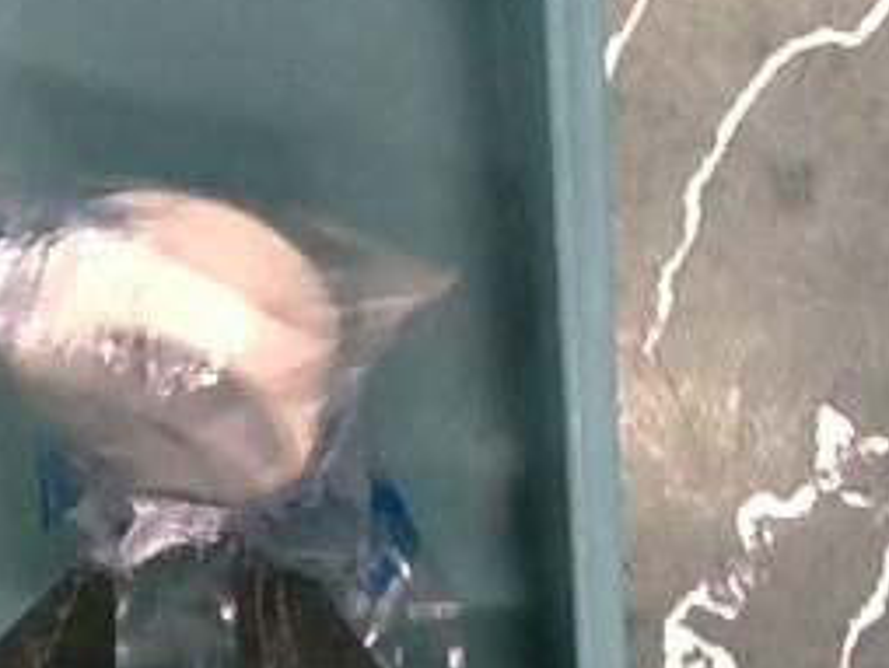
**Question:** How wide does the hand have to open to take the tape roll? Use a full sentence.
**Answer:** The tape roll is roughly 0.029 m across.

**Question:** Depth of the tape roll from the viewer? Use a full sentence.
**Answer:** The tape roll has a depth from the camera of 0.128 m.

